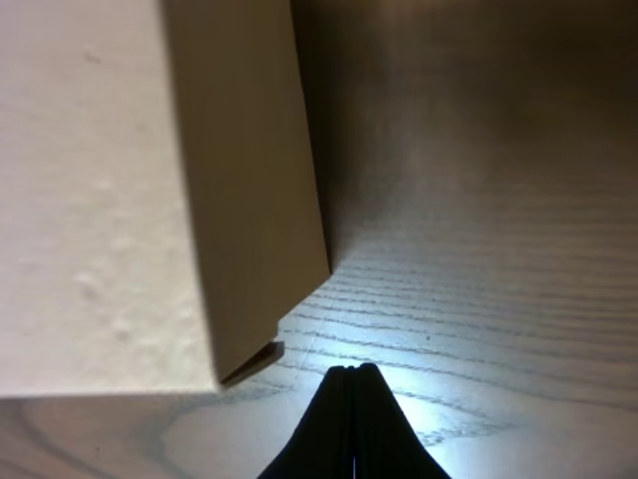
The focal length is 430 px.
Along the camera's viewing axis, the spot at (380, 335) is 20.0 centimeters out.
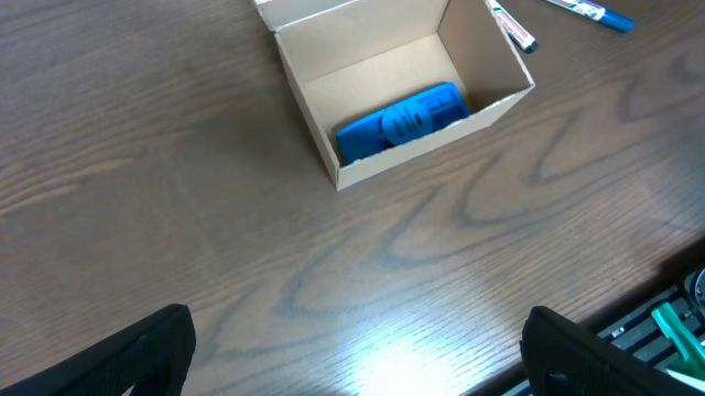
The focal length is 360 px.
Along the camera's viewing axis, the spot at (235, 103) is 39.9 centimeters out.
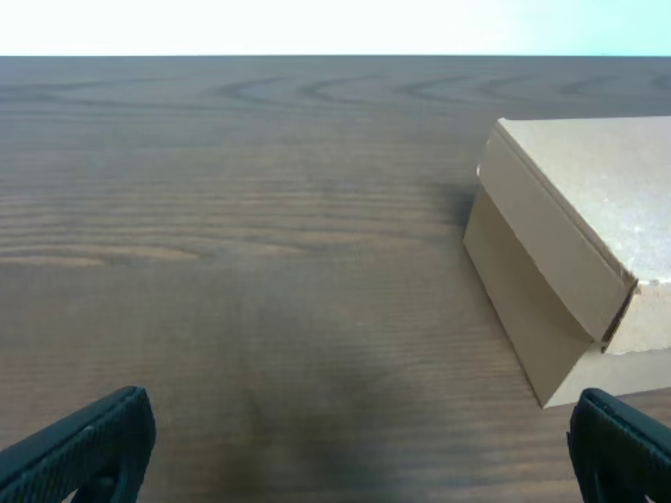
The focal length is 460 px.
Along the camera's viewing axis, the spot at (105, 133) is 42.7 centimeters out.
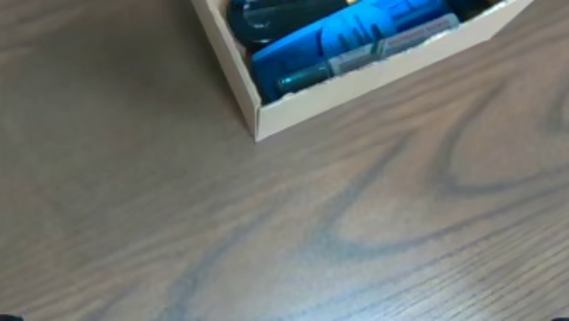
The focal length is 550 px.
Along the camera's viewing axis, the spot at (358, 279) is 37.6 centimeters out.
